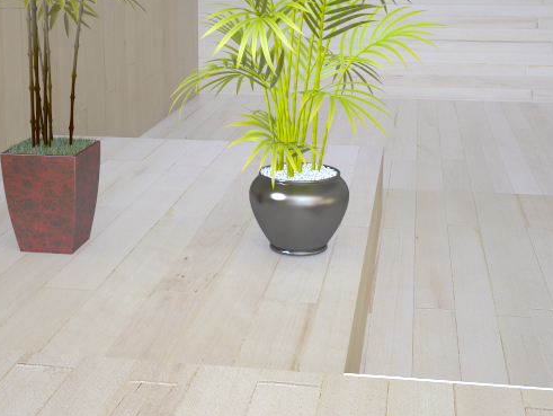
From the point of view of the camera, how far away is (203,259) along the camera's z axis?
2533mm

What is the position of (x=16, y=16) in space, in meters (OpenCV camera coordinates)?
(-0.97, -0.71, 3.63)

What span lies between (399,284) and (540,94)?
12.2 feet

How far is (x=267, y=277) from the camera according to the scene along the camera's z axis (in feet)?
7.90

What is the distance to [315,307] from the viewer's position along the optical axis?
223 cm

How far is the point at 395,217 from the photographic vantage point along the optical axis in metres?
3.88

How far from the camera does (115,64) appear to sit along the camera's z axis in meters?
4.88

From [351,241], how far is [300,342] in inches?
27.2

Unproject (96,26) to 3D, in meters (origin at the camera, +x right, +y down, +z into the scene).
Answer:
(-0.84, -0.84, 4.55)

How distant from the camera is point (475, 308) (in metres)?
2.96

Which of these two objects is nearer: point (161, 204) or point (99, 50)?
point (161, 204)

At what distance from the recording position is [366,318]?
285cm

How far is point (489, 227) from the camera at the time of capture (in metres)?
3.76

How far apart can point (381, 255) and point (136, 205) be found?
90cm

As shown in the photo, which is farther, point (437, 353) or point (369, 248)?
point (369, 248)

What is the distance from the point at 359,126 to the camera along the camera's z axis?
5.66 m

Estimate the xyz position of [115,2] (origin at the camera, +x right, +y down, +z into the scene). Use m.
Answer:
(-0.79, -1.01, 4.82)

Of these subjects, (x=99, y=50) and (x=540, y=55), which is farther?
(x=540, y=55)

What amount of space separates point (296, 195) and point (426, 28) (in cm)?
427

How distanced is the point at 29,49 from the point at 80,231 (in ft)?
1.61

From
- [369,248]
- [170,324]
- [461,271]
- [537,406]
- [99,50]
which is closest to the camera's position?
[537,406]

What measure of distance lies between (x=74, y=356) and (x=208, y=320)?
1.03 feet

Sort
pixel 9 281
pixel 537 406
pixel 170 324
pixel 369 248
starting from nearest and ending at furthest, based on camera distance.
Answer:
pixel 537 406 < pixel 170 324 < pixel 9 281 < pixel 369 248
